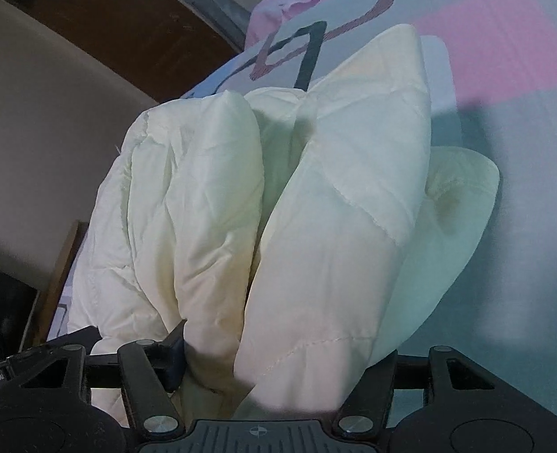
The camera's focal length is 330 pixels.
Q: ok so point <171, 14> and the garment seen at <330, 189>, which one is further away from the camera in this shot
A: point <171, 14>
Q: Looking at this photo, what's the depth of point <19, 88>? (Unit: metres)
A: 1.646
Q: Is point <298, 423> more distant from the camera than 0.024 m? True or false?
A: True
